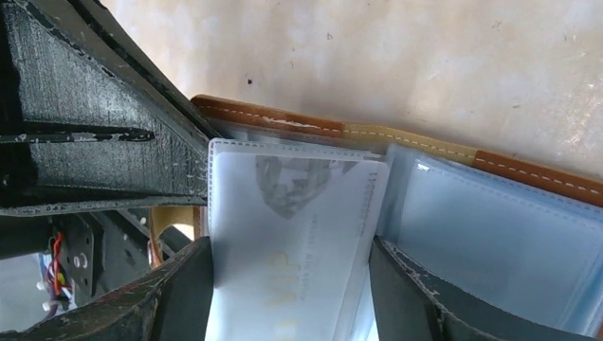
<question>Tell me the distance between the camera and the point at x=512, y=213. Report lengths in meters. Number only.</question>
<answer>0.117</answer>
<question>Report the point-to-point distance between the point at x=492, y=1 and the point at x=322, y=132. Report lengths in meters. Number only.</question>
<answer>0.066</answer>
<question>How far is the point at x=564, y=82 from me, looking through this camera? Report lengths in meters. Number only.</question>
<answer>0.117</answer>
<question>From the camera, how far is the point at x=1, y=126? Report lengths in meters. Number only.</question>
<answer>0.122</answer>
